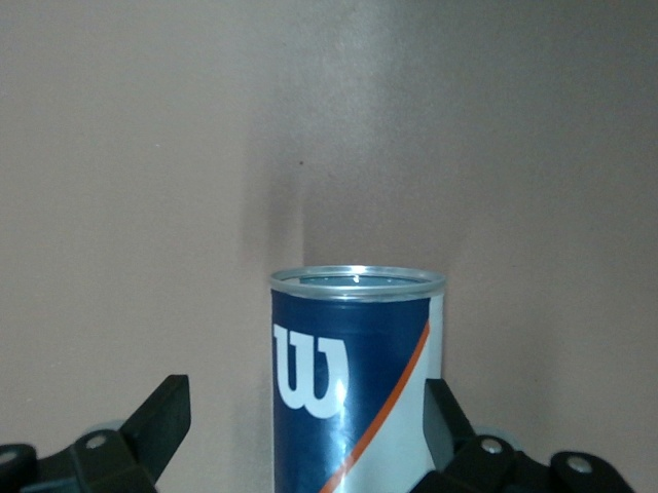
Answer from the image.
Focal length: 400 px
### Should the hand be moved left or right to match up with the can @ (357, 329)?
Right.

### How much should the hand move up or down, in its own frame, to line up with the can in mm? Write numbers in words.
Up thirty-six millimetres.

